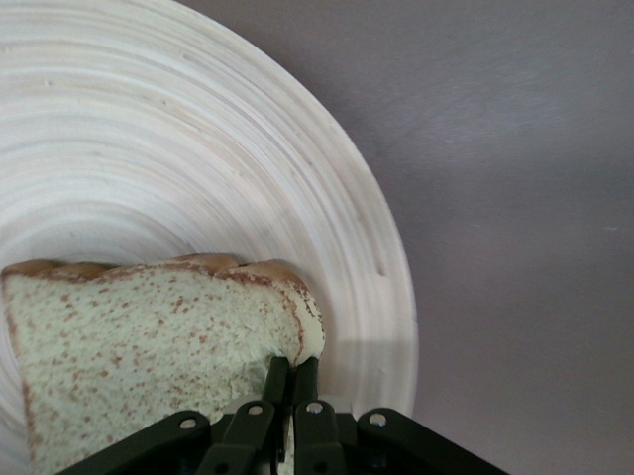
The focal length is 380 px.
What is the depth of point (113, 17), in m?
0.140
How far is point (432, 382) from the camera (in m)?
0.207
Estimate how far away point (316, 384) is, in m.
0.139
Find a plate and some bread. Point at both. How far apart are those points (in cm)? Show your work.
Plate: at (159, 141), depth ≈ 16.3 cm
Bread: at (122, 346), depth ≈ 16.0 cm
Difference in the image plane ≈ 8.9 cm
Depth difference = 16.3 − 16.0 = 0.3 cm
Straight-line distance = √(difference in the image plane² + depth difference²) = √(8.9² + 0.3²) = 8.9 cm
